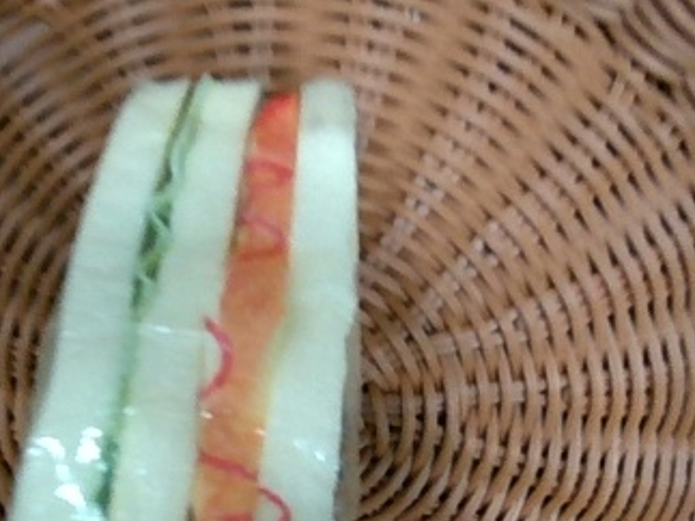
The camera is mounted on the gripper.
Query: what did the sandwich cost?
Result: can't tell from a photo
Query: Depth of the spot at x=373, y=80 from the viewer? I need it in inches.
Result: 7.3 inches
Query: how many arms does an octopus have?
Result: An octopus has eight arms.
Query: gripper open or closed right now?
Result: can't tell, no gripper in view
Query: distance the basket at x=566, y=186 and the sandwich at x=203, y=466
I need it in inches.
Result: 4.3 inches
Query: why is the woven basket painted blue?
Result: It isn't blue, the woven basket is brown.
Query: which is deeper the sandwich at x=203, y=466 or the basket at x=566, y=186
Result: The basket
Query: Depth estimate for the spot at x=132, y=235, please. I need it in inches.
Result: 5.8 inches
